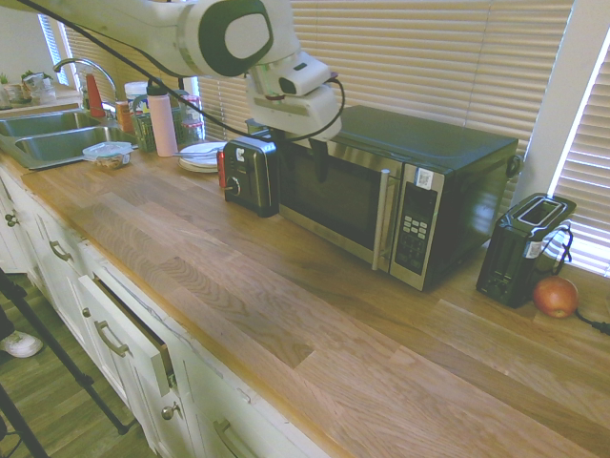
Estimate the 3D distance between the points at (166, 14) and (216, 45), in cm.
10.9
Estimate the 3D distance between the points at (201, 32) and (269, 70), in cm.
12.3
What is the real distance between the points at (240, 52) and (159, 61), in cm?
14.2
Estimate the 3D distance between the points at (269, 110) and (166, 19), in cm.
20.7
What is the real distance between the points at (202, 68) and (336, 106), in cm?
19.6
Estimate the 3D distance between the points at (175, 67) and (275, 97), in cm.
15.0
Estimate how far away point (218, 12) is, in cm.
43.9
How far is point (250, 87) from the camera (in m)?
0.644
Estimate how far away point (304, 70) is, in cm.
53.4
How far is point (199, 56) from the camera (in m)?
0.464
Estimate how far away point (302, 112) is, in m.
0.578
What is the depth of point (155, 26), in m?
0.501
